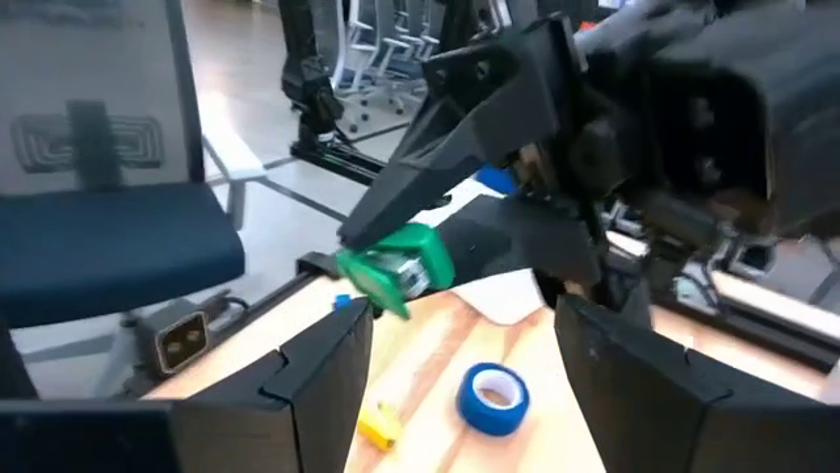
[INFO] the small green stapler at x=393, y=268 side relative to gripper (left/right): Left.
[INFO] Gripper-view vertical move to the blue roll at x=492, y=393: Down.
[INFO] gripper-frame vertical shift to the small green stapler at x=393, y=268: 0.005 m up.
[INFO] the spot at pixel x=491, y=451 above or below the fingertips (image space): Below.
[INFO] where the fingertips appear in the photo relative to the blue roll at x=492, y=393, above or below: Above.
